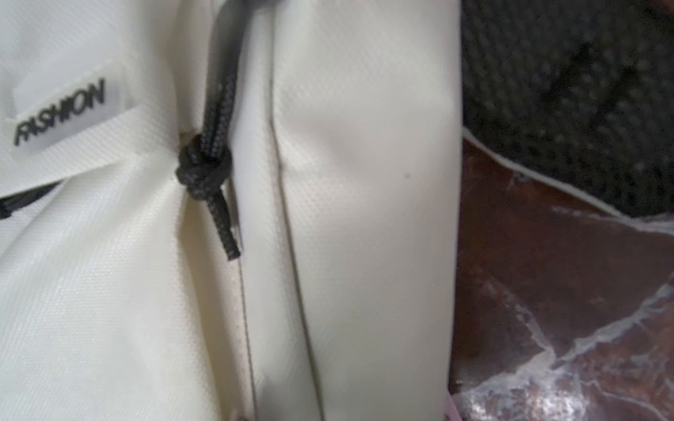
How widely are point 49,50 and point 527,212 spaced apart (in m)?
0.164

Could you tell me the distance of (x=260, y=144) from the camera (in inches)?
2.98

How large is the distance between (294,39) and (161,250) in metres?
0.066

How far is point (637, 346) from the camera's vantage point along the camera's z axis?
0.119m

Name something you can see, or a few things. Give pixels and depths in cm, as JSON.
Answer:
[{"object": "cream backpack", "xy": [67, 352], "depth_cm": 10.8}]

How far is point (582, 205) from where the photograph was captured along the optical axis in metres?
0.125

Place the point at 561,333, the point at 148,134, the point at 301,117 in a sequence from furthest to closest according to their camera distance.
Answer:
the point at 561,333 > the point at 148,134 > the point at 301,117

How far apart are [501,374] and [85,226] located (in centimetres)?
15.3

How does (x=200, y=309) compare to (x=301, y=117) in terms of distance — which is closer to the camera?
(x=301, y=117)

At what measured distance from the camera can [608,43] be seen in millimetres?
98

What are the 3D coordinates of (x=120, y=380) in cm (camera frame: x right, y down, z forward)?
(-6.8, 5.0, 10.5)

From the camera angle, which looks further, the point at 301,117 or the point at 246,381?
the point at 246,381

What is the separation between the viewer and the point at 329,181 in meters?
0.072

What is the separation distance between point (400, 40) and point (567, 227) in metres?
0.098

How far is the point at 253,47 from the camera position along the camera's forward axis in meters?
0.076

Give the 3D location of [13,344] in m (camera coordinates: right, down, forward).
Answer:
(-0.104, 0.040, 0.108)

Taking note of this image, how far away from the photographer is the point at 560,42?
0.325 feet

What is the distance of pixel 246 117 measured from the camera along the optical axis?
78 millimetres
